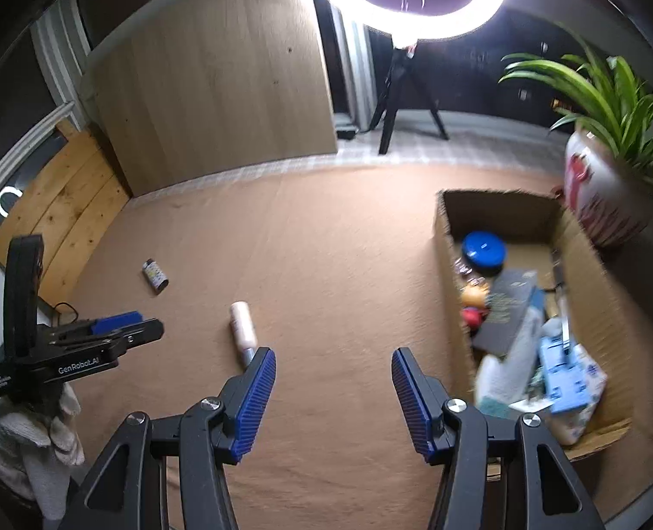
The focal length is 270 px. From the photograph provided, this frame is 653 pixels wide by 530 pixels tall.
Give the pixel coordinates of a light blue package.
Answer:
(566, 376)

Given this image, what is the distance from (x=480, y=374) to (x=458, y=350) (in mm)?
29

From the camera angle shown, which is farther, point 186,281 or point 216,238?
point 216,238

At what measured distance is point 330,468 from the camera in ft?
0.560

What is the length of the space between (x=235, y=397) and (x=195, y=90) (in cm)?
54.1

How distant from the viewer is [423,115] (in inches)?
19.12

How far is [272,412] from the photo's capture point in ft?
0.688

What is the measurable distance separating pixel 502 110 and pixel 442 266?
48.9 centimetres

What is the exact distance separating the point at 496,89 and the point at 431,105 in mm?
208

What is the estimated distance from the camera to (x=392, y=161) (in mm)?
412

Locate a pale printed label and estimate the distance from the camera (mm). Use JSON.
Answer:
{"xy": [155, 275], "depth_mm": 338}

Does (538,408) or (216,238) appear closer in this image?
(538,408)

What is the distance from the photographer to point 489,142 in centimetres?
42.2

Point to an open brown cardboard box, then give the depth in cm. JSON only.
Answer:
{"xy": [446, 232], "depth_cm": 21.5}

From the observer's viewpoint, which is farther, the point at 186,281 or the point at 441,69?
the point at 441,69

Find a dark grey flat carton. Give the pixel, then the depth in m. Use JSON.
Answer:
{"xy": [506, 307], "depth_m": 0.197}

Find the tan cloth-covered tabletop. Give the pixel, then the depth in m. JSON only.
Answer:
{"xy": [331, 266], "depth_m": 0.297}

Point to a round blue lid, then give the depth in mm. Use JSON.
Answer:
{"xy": [483, 250], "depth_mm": 247}

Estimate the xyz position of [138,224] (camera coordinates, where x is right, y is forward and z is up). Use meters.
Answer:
(-0.407, 0.471, 0.096)

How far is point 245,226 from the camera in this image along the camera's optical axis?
37.1 centimetres

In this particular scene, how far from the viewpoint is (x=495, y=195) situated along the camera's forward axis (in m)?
0.239

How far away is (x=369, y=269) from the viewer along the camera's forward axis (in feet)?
0.932

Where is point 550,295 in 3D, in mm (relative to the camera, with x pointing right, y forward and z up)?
(243, 212, -28)
